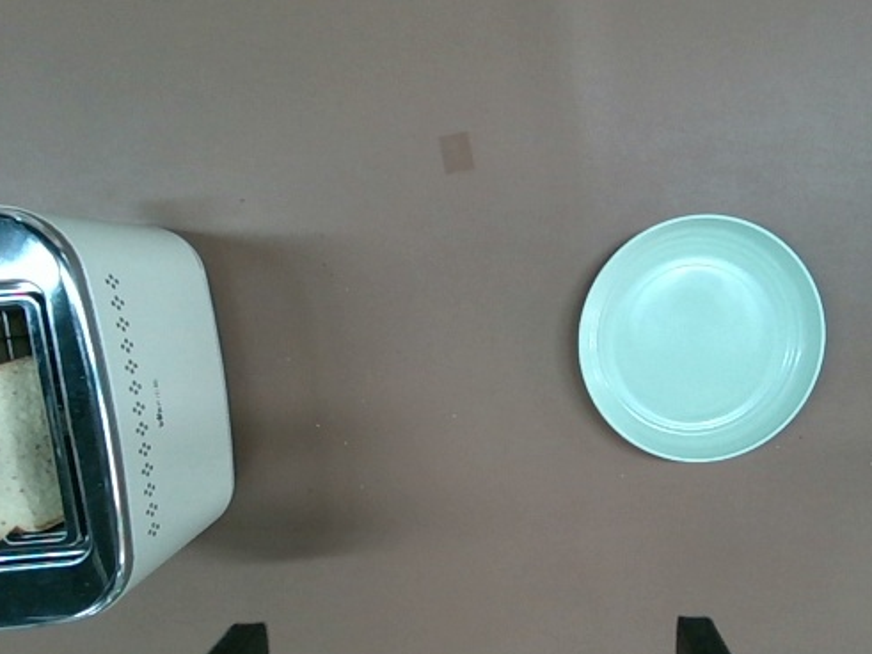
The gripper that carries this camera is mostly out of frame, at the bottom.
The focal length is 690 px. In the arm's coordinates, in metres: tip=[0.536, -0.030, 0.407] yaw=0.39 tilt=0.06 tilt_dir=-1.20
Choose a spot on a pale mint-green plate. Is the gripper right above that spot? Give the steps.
Pale mint-green plate: pixel (702, 327)
Going straight down, the gripper lands at: (509, 373)
Offset right in the image: about 0.161 m
Offset up in the image: about 0.034 m
Image right, in the arm's axes = (cos(yaw), sin(yaw)) = (cos(0.39), sin(0.39)) = (0.925, 0.380)
Image up, in the arm's axes = (-sin(yaw), cos(yaw)) = (-0.380, 0.925)
Move = offset right * image right + offset up * image up = 0.161 * (0.925, 0.380) + 0.034 * (-0.380, 0.925) = (0.136, 0.093) m
Target = tip + move = (0.536, -0.030) + (0.136, 0.093) = (0.672, 0.063) m
Distance to move = sqrt(0.136^2 + 0.093^2) = 0.165 m
Lined up (within 0.02 m)? 0.165 >= 0.02, so no
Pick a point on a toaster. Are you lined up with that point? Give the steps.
Toaster: pixel (102, 301)
Going straight down, the gripper lands at: (509, 373)
Offset right in the image: about -0.238 m
Offset up in the image: about 0.073 m
Image right, in the arm's axes = (cos(yaw), sin(yaw)) = (cos(0.39), sin(0.39)) = (0.925, 0.380)
Image up, in the arm's axes = (-sin(yaw), cos(yaw)) = (-0.380, 0.925)
Move = offset right * image right + offset up * image up = -0.238 * (0.925, 0.380) + 0.073 * (-0.380, 0.925) = (-0.248, -0.023) m
Target = tip + move = (0.536, -0.030) + (-0.248, -0.023) = (0.288, -0.053) m
Distance to move = sqrt((-0.248)^2 + (-0.023)^2) = 0.249 m
Lined up (within 0.02 m)? 0.249 >= 0.02, so no
